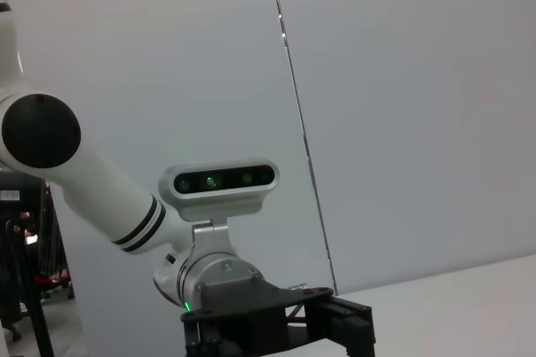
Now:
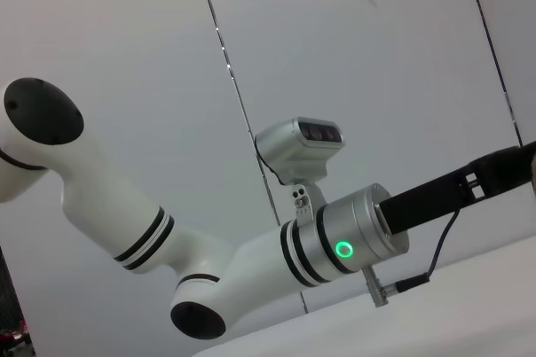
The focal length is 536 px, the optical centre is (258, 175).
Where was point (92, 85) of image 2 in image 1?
[150, 51]
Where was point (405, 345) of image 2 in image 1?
[432, 339]
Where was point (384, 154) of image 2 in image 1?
[432, 146]
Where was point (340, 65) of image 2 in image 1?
[397, 51]
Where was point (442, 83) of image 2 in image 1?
[501, 79]
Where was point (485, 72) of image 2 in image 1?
out of view
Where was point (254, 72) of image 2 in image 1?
[309, 51]
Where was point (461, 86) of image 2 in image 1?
[520, 83]
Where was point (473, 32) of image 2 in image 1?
out of view
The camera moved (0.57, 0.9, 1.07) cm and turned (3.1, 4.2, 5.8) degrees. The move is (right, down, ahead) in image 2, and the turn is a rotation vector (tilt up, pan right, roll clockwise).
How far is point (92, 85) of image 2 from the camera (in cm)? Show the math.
In image 1: (150, 51)
Lens distortion: small
Without the rotation = (150, 51) rotated by (-3.1, -4.2, -5.8) degrees = (99, 93)
Parallax in y = 93 - 85 = 8 px, too small to triangulate
Depth by eye ≈ 79.9 cm
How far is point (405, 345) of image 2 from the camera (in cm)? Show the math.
In image 1: (432, 339)
Lens distortion: small
Without the rotation = (432, 339) rotated by (-3.1, -4.2, -5.8) degrees = (409, 351)
Parallax in y = 351 - 345 = 6 px, too small to triangulate
Depth by eye ≈ 58.4 cm
